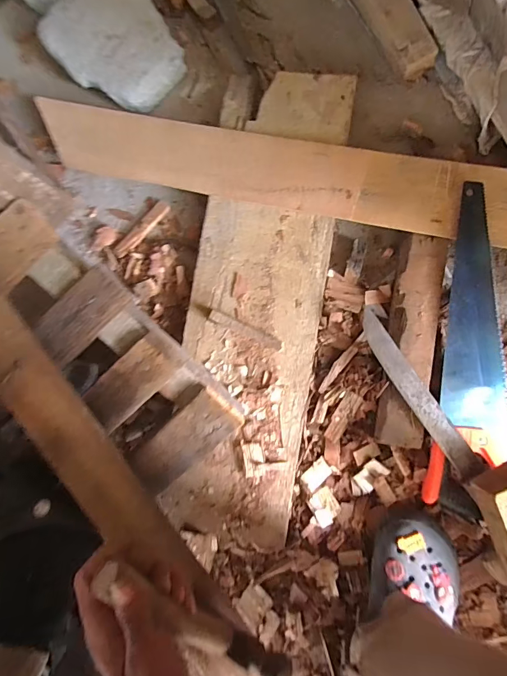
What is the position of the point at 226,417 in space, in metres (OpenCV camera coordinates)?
(-0.033, 0.097, 0.474)

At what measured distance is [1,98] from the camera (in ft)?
2.11

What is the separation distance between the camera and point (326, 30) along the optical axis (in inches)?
22.88

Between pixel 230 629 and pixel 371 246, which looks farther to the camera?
pixel 371 246

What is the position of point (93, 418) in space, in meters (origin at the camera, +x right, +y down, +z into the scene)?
(-0.182, 0.091, 0.442)

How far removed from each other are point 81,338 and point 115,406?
92 mm

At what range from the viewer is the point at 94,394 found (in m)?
0.46

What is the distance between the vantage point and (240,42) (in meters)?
0.59

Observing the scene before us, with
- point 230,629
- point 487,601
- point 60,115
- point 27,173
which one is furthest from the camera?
point 60,115

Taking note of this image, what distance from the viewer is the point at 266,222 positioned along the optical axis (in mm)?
550

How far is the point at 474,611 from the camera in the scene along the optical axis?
50.4 cm

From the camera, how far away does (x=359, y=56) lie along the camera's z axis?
570 millimetres

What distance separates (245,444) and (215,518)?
0.369ft

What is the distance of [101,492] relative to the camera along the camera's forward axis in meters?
0.42

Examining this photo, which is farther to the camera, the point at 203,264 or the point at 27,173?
the point at 203,264

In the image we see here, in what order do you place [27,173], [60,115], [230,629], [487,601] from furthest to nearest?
[60,115], [487,601], [27,173], [230,629]

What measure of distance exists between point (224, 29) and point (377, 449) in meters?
0.67

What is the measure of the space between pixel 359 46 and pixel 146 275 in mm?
470

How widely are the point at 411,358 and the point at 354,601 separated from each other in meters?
0.33

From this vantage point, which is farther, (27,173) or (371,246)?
(371,246)

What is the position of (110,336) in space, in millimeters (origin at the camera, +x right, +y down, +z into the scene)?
(-175, -2, 475)

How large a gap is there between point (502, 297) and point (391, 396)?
208mm

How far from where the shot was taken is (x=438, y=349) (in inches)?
19.77
